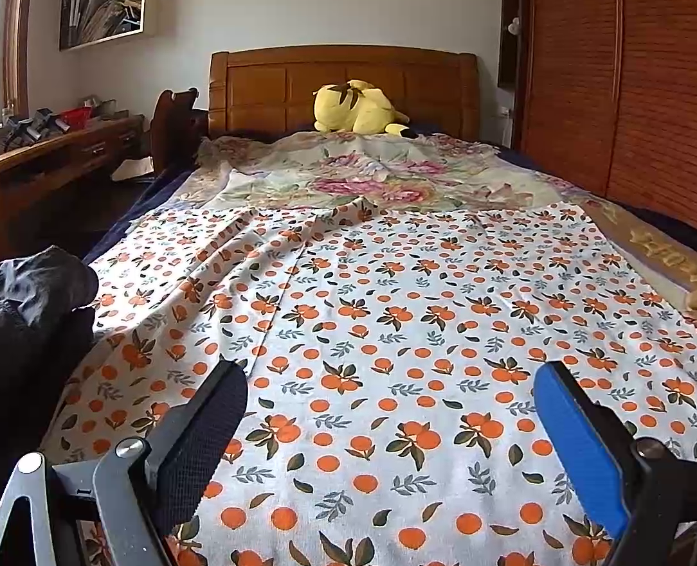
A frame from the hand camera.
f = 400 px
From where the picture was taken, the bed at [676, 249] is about 67.3 centimetres away.
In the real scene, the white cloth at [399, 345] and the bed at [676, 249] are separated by 71.3 centimetres, point to point.
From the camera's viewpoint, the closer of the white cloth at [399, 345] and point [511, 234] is the white cloth at [399, 345].
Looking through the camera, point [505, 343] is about 49.2 centimetres away.
